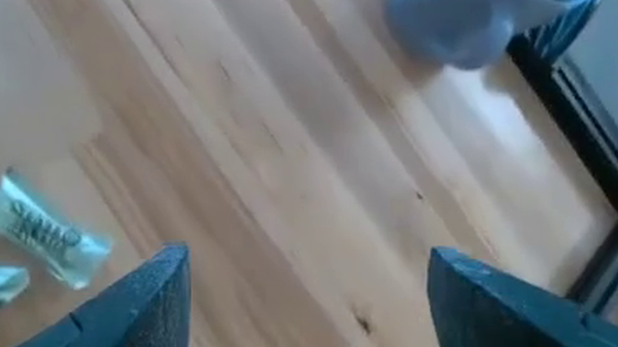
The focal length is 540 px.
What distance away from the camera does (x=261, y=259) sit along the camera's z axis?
0.289m

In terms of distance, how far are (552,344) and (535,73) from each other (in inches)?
14.89

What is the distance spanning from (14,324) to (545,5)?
0.305 m

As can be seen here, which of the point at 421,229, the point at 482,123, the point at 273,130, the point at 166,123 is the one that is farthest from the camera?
the point at 482,123

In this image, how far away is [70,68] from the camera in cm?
26.4

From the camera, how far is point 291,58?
329mm

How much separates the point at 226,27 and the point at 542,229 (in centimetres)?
25.8

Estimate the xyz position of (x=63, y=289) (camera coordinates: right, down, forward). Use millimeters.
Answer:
(-113, 53, 239)

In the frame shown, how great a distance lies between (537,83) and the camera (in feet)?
1.358

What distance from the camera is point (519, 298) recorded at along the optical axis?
84mm

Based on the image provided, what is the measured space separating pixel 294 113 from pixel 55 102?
0.434 feet

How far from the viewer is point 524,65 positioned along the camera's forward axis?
16.26 inches

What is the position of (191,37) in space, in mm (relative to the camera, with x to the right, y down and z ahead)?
(-66, -77, 300)

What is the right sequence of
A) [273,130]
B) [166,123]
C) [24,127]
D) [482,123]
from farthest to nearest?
[482,123] → [273,130] → [166,123] → [24,127]

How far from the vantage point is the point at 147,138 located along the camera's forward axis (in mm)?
274

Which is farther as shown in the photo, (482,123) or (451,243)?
(482,123)

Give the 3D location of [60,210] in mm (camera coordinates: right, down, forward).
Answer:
(-118, 17, 246)

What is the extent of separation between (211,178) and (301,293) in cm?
7.9

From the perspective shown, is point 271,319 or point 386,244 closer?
point 271,319

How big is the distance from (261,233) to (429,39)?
165 millimetres

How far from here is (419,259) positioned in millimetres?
338

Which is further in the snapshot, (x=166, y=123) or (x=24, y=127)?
(x=166, y=123)

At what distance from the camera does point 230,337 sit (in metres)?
0.271
